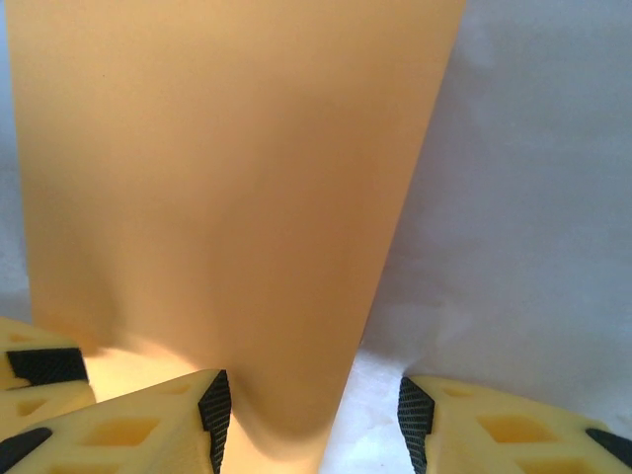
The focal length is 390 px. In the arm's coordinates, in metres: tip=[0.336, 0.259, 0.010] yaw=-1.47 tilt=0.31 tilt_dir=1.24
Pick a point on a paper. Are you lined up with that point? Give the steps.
Paper: at (217, 178)
Spot straight below the gripper: (321, 382)
Error right in the picture ≈ -0.023 m
Error up in the picture ≈ 0.049 m
Picture right, in the arm's axes = (cos(yaw), sin(yaw)) = (cos(-1.47), sin(-1.47)) = (0.101, -0.995)
Picture up, in the arm's axes = (-sin(yaw), cos(yaw)) = (0.995, 0.101)
Move = error right × picture right + error up × picture up = -0.023 × (0.101, -0.995) + 0.049 × (0.995, 0.101) = (0.046, 0.028) m
New position = tip + move = (0.336, 0.259) + (0.046, 0.028) = (0.382, 0.287) m
Length of the move = √(0.046² + 0.028²) = 0.054 m
Lined up (within 0.02 m)? 0.054 ≥ 0.02, so no
